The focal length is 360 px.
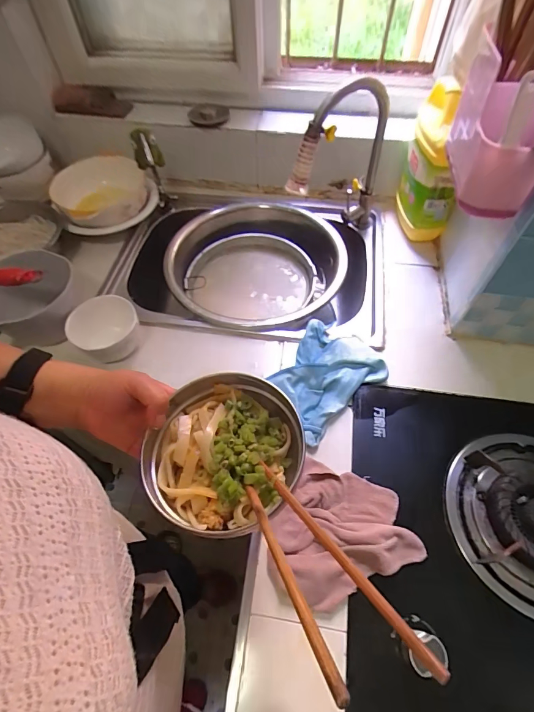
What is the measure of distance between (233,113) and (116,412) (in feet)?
2.17

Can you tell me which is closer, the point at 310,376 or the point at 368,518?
the point at 368,518

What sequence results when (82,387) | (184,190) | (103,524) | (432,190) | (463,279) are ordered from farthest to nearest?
1. (184,190)
2. (463,279)
3. (432,190)
4. (82,387)
5. (103,524)

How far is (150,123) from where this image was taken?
28.75 inches

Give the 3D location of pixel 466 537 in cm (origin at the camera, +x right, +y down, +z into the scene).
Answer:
(24.1, 22.0, 43.8)

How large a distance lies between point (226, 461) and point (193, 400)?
79 millimetres

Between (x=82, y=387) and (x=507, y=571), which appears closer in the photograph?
(x=82, y=387)

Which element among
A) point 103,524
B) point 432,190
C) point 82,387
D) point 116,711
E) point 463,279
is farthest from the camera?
point 463,279

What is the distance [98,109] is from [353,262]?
1.906 feet

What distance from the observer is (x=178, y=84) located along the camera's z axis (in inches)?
28.48

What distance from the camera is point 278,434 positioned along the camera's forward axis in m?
0.34

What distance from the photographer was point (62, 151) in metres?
0.73

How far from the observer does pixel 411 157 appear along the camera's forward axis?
26.00 inches

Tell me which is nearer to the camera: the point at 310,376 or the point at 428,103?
the point at 310,376

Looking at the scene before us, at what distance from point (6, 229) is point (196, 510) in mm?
657

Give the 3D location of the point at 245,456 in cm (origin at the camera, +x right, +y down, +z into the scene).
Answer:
(-1.9, 8.8, 31.7)

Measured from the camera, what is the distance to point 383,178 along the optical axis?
2.368ft

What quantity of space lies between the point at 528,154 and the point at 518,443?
1.162ft

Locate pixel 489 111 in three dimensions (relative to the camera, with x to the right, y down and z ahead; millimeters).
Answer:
(249, -274, 406)

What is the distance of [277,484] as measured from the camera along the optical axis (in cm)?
29.3

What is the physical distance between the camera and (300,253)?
746mm

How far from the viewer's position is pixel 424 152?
580 millimetres

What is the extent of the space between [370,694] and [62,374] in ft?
1.47
